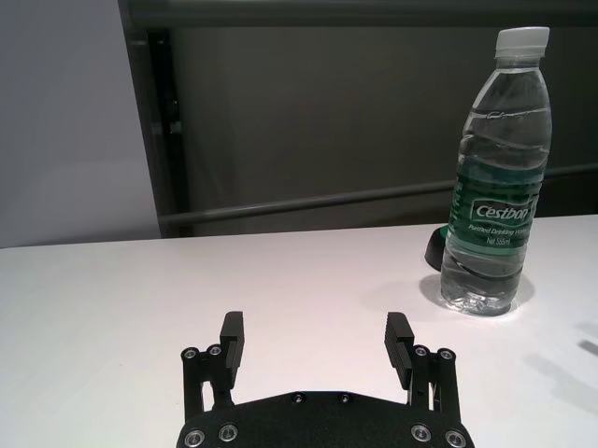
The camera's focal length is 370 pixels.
### How far apart, point to point, are point <366, 376> and point <384, 350>? [cm]
3.2 cm

### Point <83, 413> and point <384, 350>: which is further from the camera?
Point <384, 350>

### Which object, point <156, 246> or point <308, 149>, has more distance to the camera?
Point <308, 149>

### I want to know how far point <366, 376> is from the camera. [cm]
25.8 cm

### Which object, point <584, 307> or point <565, 57>, has more distance to the camera?
Point <565, 57>

